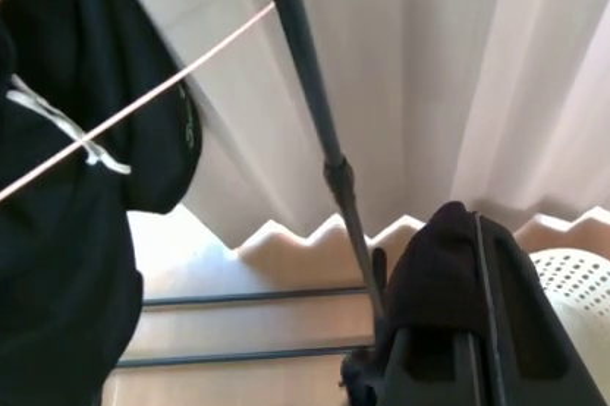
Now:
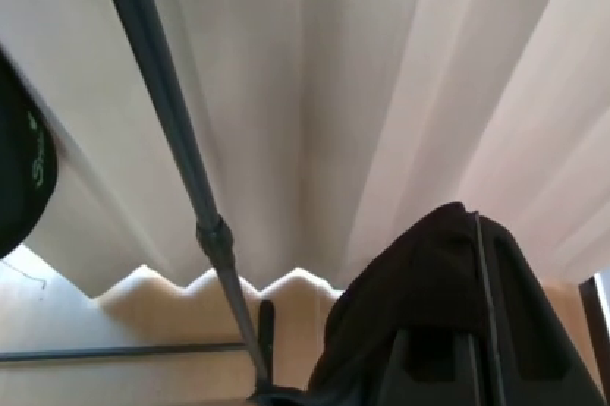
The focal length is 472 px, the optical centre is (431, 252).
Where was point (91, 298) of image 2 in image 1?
[232, 249]
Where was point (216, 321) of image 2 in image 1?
[336, 268]
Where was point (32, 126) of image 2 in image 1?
[182, 95]
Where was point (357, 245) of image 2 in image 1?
[459, 188]
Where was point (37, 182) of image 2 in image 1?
[189, 144]
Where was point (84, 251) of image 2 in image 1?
[224, 208]
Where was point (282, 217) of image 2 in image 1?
[389, 166]
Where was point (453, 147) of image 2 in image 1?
[554, 77]
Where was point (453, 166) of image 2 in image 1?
[554, 98]
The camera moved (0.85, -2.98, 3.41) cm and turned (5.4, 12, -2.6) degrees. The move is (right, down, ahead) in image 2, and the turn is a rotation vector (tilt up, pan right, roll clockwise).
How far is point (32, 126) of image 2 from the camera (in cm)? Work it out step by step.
Match in image 1: (182, 95)
Lens distortion: too large to triangulate
Estimated depth ≈ 58.9 cm
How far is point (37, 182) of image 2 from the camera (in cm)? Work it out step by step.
Match in image 1: (189, 144)
Lens distortion: too large to triangulate
Estimated depth ≈ 61.3 cm
